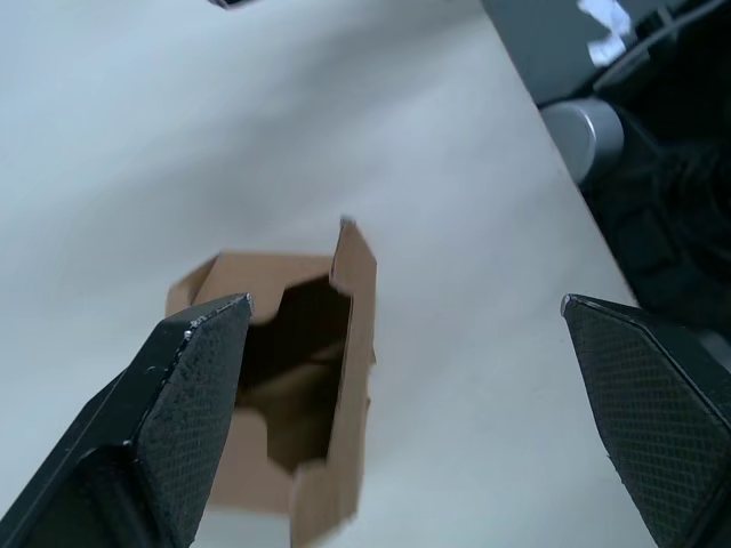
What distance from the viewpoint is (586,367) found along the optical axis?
0.09 metres

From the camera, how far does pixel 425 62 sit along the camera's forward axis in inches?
11.81

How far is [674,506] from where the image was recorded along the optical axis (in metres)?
0.06

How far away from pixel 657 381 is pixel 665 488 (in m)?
0.02

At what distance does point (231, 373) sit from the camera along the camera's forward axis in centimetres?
8.8

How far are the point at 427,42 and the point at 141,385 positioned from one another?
0.31m

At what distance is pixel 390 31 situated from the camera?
30.5 centimetres

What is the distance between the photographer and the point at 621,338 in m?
0.08

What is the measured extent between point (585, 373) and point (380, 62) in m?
0.26

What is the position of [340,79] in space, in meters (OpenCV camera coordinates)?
(-0.016, -0.126, 0.292)

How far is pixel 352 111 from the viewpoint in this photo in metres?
0.29

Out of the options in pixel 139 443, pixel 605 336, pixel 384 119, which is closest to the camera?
pixel 139 443

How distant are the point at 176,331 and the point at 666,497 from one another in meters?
0.08

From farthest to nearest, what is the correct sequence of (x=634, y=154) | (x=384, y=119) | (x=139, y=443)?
1. (x=634, y=154)
2. (x=384, y=119)
3. (x=139, y=443)

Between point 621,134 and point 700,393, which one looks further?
point 621,134

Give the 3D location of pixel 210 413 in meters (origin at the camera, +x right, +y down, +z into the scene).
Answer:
(-0.027, 0.024, 0.077)

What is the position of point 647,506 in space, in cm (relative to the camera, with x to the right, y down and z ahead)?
(4.5, 3.7, 7.1)

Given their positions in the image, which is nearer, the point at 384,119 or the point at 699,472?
the point at 699,472

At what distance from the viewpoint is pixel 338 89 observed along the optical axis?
289 mm

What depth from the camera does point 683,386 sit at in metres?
0.06

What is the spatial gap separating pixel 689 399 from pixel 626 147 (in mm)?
417

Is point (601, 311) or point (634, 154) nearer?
point (601, 311)

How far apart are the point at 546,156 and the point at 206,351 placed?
274mm
